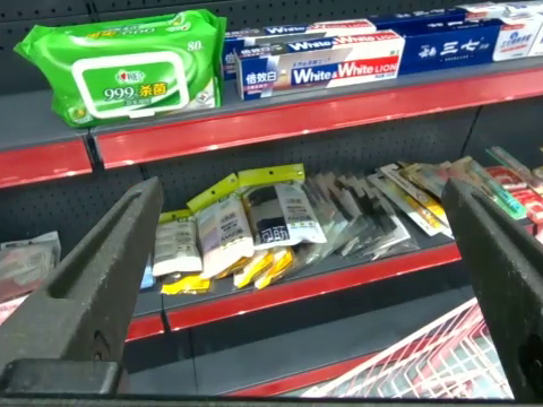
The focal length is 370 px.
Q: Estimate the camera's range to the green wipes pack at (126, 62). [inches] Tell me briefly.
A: From the viewpoint of this photo, the green wipes pack at (126, 62) is 15.6 in away.
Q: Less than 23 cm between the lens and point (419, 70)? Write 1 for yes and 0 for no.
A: 0
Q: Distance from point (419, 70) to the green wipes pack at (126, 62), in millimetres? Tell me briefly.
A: Between the green wipes pack at (126, 62) and point (419, 70), the distance is 388 mm.
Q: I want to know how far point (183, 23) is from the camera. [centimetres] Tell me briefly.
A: The distance between the lens and point (183, 23) is 41.2 cm.
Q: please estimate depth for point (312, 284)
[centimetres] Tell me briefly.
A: The depth of point (312, 284) is 75.1 cm.
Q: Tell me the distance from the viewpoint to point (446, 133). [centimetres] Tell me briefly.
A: The camera sees point (446, 133) at a depth of 96.5 cm.
